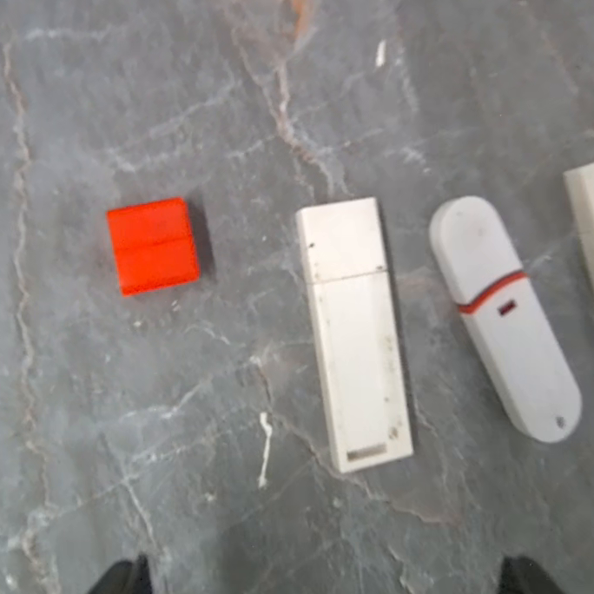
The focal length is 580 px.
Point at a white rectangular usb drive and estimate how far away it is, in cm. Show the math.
Location: (344, 259)
Opposite edges: (314, 341), (396, 329)
Span in the image = sqrt((396 - 314)^2 + (341 - 329)^2) = 83 px
True span ≈ 1.9 cm
Distance = focal length * true span / span in the image = 580 * 1.9 / 83 = 13.3 cm
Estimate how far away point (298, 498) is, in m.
0.134
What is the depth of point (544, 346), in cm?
14.3
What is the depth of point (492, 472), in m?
0.147
